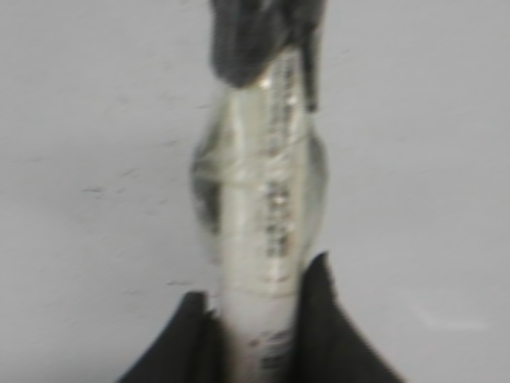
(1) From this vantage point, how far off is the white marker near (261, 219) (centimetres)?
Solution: 10.5cm
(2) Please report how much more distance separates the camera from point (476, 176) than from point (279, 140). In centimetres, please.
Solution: 12.3cm
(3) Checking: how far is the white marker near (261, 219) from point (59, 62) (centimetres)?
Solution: 14.5cm
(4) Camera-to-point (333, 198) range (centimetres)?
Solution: 23.3cm
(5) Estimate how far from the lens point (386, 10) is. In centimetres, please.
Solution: 20.9cm
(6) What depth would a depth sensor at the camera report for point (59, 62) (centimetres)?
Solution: 22.0cm
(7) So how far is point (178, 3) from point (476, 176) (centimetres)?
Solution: 12.5cm
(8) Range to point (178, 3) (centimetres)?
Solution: 21.1cm
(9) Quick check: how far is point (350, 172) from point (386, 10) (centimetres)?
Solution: 5.9cm
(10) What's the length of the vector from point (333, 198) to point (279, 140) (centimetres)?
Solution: 13.1cm
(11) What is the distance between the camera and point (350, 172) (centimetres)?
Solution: 22.9cm
